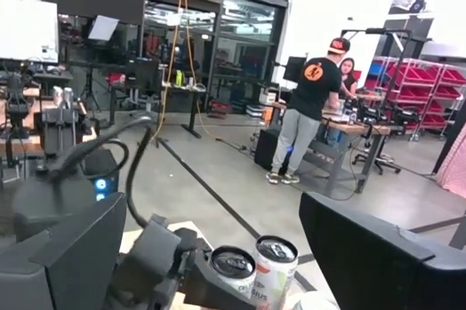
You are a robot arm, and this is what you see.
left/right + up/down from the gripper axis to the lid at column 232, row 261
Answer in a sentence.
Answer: You'd move 1.4 inches right and 7.0 inches down.
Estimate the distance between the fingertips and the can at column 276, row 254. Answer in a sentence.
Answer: It measures 11.3 inches.
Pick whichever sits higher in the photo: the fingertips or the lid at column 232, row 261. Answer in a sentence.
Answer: In the photo, the fingertips appear higher than the lid at column 232, row 261.
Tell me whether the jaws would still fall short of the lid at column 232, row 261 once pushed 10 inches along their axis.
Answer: no
